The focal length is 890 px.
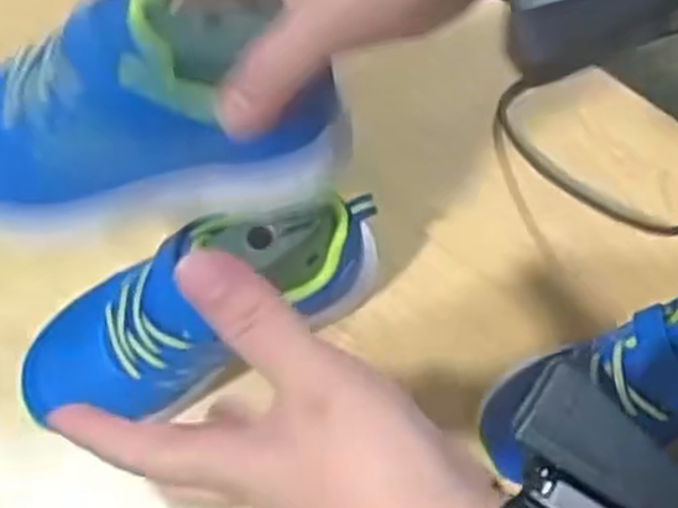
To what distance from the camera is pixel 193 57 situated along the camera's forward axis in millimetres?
358

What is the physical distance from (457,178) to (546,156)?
55mm

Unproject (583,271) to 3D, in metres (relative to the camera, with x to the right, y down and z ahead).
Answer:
(0.139, 0.010, 0.497)

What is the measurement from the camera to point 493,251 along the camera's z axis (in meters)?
0.50

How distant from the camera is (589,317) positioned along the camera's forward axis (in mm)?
487

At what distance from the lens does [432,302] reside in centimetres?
49.7

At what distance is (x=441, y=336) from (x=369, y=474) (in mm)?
226

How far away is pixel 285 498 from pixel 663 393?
20.7 cm

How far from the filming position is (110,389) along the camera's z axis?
0.46 metres

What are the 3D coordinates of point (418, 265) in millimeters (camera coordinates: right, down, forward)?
(45, 6, 501)

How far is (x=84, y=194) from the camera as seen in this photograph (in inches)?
15.72

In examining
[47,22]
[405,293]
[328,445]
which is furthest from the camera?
[47,22]

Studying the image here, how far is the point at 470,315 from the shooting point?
1.617ft

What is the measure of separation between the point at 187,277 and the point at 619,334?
0.24 m

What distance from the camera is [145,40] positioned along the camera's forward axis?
352 mm

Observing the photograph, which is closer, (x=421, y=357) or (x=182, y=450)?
(x=182, y=450)

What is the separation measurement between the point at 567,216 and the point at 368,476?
0.28 meters

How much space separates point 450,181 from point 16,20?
0.937ft

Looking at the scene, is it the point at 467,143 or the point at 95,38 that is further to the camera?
the point at 467,143

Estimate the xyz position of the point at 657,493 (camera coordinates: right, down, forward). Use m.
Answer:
(0.102, 0.077, 0.282)

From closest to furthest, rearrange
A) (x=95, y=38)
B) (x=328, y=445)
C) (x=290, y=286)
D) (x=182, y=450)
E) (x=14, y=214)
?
(x=328, y=445)
(x=182, y=450)
(x=95, y=38)
(x=14, y=214)
(x=290, y=286)

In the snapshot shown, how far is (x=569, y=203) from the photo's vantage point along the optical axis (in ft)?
1.66
